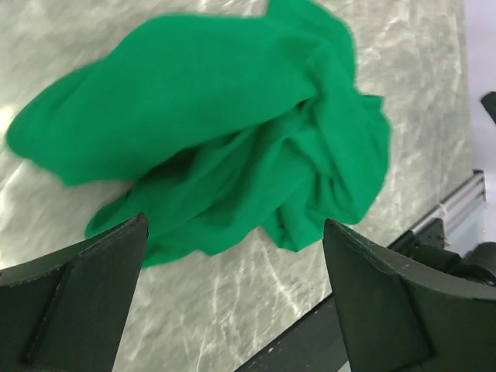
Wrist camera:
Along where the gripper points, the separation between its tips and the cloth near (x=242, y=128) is 9 centimetres.
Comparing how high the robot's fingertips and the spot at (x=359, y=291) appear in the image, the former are higher.
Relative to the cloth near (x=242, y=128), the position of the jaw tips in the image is lower.
